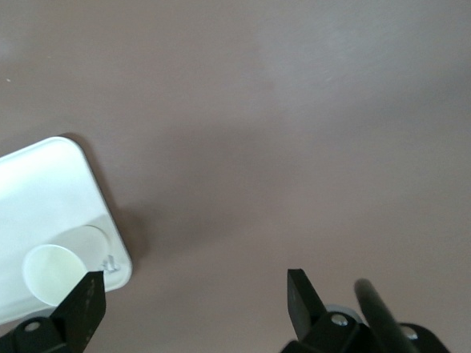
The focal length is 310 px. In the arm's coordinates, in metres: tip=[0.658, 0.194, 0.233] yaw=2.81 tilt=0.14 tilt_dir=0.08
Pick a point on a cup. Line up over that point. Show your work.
Cup: pixel (55, 265)
Spot straight below the gripper: (228, 178)
Gap right in the image ≈ -0.240 m
Gap up in the image ≈ -0.124 m
Image right, in the arm's axes = (cos(yaw), sin(yaw)) = (cos(2.81), sin(2.81)) = (-0.946, 0.326)
Image up, in the arm's axes = (-sin(yaw), cos(yaw)) = (-0.326, -0.946)
Move = gap right · image right + gap up · image up = -0.240 · (-0.946, 0.326) + (-0.124) · (-0.326, -0.946) = (0.267, 0.039) m
New position = tip + move = (0.658, 0.194) + (0.267, 0.039) = (0.925, 0.233) m
Distance to move = √(0.267² + 0.039²) = 0.270 m
Lined up to begin with (within 0.02 m)? 0.270 ≥ 0.02, so no
